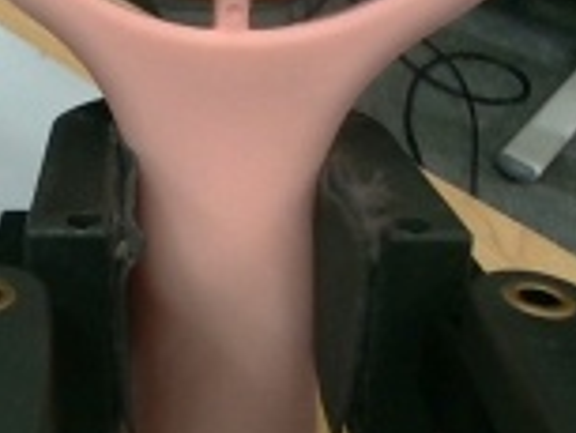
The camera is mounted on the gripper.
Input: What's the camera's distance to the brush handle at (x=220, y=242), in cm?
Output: The brush handle at (x=220, y=242) sits 7.9 cm from the camera.
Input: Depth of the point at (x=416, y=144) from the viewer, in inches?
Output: Seen from the camera, the point at (x=416, y=144) lies at a depth of 57.4 in.
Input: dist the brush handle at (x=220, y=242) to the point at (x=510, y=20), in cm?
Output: The brush handle at (x=220, y=242) and the point at (x=510, y=20) sit about 183.1 cm from each other.
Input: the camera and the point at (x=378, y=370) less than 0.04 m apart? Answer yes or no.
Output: no
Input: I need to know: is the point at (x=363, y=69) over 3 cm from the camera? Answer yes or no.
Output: yes
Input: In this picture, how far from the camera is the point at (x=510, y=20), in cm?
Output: In camera coordinates, the point at (x=510, y=20) has a depth of 180.0 cm.
